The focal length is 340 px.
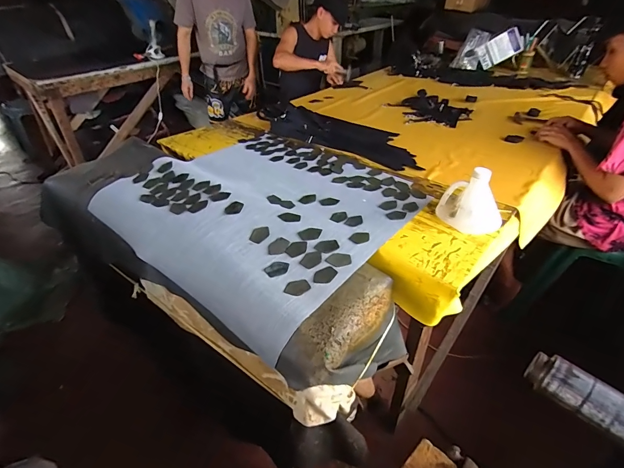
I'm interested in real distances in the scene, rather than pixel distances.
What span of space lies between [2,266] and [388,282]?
1964 millimetres

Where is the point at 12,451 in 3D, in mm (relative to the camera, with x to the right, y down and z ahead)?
(-1194, 866, 1349)

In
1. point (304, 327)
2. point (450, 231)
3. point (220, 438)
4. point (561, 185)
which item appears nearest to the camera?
point (304, 327)

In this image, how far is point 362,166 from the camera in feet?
3.81

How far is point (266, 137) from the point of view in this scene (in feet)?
4.54

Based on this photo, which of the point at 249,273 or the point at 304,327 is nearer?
the point at 304,327

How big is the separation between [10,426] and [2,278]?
2.292 feet

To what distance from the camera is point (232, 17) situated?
234.4 centimetres

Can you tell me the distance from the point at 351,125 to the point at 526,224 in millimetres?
793

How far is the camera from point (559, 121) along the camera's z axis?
4.491ft

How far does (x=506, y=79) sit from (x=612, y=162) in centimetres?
123.1

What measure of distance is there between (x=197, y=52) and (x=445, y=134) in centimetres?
204.4

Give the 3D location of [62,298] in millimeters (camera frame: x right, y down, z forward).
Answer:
(-1353, 350, 1838)

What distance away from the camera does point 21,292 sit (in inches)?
67.38

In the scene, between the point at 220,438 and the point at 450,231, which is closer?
the point at 450,231

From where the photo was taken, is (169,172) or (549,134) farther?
(549,134)

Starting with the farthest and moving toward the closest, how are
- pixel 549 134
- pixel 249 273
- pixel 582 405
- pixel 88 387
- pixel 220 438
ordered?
pixel 88 387 > pixel 549 134 > pixel 220 438 > pixel 249 273 > pixel 582 405

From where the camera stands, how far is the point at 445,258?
30.71 inches

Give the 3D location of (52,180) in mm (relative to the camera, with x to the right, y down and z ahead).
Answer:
(-888, -182, 1159)

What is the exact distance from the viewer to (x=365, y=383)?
0.74 meters

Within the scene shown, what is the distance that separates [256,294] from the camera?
69.8cm

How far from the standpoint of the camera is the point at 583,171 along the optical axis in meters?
1.19

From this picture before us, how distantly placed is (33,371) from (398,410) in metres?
1.60
